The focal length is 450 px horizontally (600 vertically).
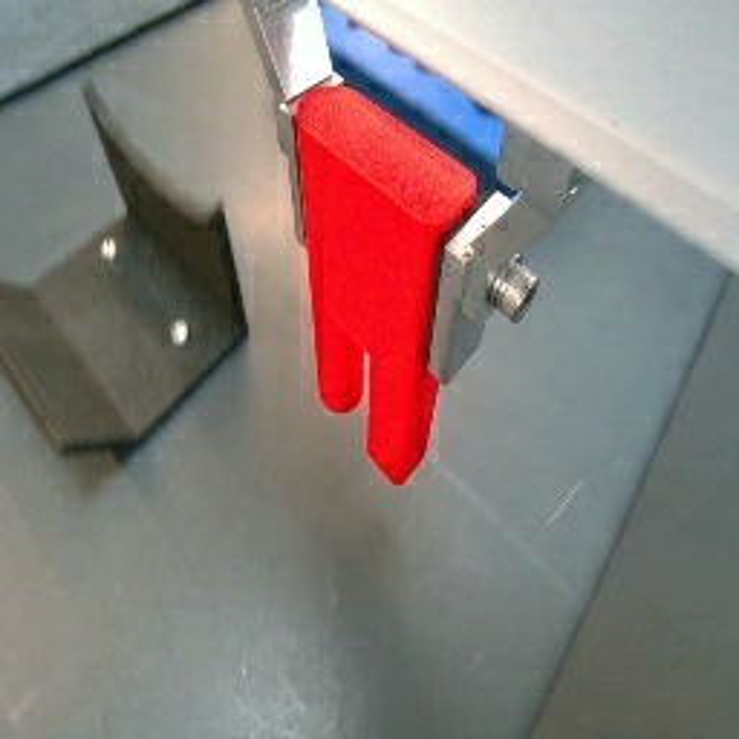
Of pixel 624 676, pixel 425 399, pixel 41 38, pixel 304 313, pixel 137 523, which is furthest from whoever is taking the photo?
pixel 41 38

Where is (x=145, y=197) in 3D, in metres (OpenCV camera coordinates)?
(-0.127, -0.076, 0.265)

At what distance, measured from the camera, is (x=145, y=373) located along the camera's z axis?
0.251m

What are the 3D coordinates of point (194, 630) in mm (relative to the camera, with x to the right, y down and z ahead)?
(-75, 88, 201)

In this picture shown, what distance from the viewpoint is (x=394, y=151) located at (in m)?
0.115

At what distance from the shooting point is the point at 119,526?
22.1cm

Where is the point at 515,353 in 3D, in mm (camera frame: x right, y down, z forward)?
(93, -7, 272)

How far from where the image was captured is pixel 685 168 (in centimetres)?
6.2

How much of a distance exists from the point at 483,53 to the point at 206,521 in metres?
0.201

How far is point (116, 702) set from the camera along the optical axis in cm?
18.8

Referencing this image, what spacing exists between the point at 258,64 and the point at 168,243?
0.198 m

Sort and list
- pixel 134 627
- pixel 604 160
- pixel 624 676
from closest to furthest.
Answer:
pixel 604 160, pixel 624 676, pixel 134 627

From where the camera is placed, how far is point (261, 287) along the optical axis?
0.953 ft

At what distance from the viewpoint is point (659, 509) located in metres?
0.213

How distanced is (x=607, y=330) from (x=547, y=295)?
0.131 ft

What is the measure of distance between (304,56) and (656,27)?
93mm

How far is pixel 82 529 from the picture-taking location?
0.219 m

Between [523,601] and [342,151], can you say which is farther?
[523,601]

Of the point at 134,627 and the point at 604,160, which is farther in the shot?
the point at 134,627

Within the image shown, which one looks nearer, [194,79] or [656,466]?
[656,466]

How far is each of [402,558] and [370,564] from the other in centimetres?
1.6

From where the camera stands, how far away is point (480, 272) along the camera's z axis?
10.6cm

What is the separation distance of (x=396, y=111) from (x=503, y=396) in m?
0.165
